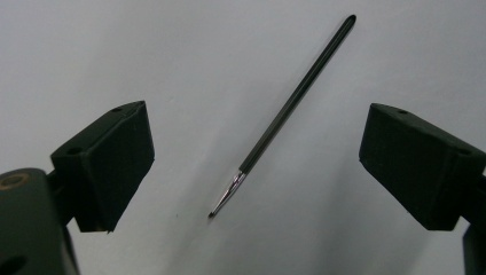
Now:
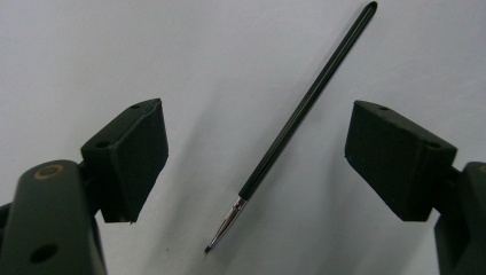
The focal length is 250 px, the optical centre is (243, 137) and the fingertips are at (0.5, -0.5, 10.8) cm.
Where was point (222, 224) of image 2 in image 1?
[224, 194]
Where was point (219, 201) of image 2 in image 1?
[222, 174]
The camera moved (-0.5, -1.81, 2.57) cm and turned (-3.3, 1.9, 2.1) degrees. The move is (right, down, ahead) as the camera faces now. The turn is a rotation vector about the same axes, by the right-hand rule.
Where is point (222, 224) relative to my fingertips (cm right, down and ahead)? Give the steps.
Match in image 1: (224, 194)
Lens distortion: small
Without the rotation = (224, 194) rotated by (3.3, -1.9, -2.1) degrees = (218, 180)
Disparity in y = 180 - 224 = -44 px
Pixels from centre = 180 - 137 = 43 px
Depth = (focal length * move down - pixels from centre * move ahead) / disparity = (250 * (-1.81) - 43 * 2.57) / (-44) = (-452.5 - 110.51) / (-44) = -563.01 / (-44) = 12.8 cm
Right of the camera = (x - centre x) * depth / focal length = (222 - 243) * 12.8 / 250 = -1.1 cm
Down from the camera = (y - centre y) * depth / focal length = (224 - 137) * 12.8 / 250 = 4.5 cm
From the fingertips = (right, down, depth) - fingertips = (-1.1, 4.5, 12.8) - (0.5, -0.5, 10.8) = (-1.6, 5.0, 2.0) cm
Between the fingers? no
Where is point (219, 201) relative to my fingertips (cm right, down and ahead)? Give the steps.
Match in image 1: (222, 174)
Lens distortion: small
Without the rotation = (222, 174) rotated by (3.3, -1.9, -2.1) degrees = (215, 160)
Disparity in y = 160 - 201 = -41 px
Pixels from centre = 160 - 137 = 23 px
Depth = (focal length * move down - pixels from centre * move ahead) / disparity = (250 * (-1.81) - 23 * 2.57) / (-41) = (-452.5 - 59.11) / (-41) = -511.61 / (-41) = 12.5 cm
Right of the camera = (x - centre x) * depth / focal length = (219 - 243) * 12.5 / 250 = -1.2 cm
Down from the camera = (y - centre y) * depth / focal length = (201 - 137) * 12.5 / 250 = 3.2 cm
From the fingertips = (right, down, depth) - fingertips = (-1.2, 3.2, 12.5) - (0.5, -0.5, 10.8) = (-1.7, 3.7, 1.7) cm
Between the fingers? no
